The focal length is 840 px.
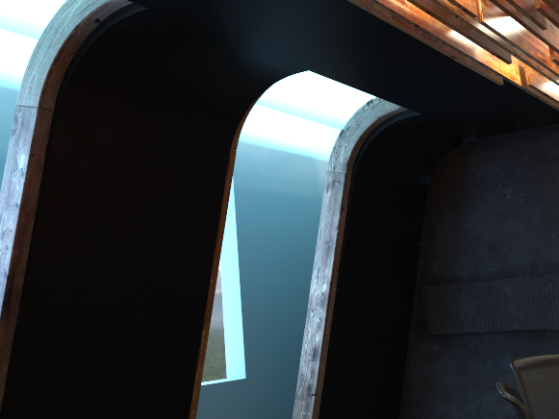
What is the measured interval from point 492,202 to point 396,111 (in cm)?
172

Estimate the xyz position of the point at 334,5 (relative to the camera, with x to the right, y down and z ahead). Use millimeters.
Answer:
(278, -1022, 4160)

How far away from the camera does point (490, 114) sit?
704 cm

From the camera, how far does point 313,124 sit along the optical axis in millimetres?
9110

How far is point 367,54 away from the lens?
198 inches

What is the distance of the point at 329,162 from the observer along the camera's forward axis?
23.2 ft

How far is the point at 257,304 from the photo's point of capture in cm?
778

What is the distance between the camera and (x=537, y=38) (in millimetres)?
5081

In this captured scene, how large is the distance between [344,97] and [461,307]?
2.22 m

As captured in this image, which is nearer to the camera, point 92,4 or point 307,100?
point 92,4

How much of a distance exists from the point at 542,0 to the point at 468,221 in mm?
4188

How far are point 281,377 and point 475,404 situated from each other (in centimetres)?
176

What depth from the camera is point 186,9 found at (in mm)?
4046

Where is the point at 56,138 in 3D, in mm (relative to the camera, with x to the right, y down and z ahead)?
(-1156, -362, 4306)

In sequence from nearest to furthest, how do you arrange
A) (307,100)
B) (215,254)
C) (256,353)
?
1. (215,254)
2. (256,353)
3. (307,100)

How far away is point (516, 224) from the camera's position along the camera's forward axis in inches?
311

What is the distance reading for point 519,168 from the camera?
25.9 feet

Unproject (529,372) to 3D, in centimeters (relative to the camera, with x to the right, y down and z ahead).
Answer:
(144, 92, 517)

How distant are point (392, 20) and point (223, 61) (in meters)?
1.18

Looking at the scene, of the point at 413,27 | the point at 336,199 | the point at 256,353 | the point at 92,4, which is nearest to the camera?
the point at 92,4

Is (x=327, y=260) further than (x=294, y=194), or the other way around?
(x=294, y=194)

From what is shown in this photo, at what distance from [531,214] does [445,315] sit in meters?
1.24

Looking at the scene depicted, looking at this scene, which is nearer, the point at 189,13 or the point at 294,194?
the point at 189,13
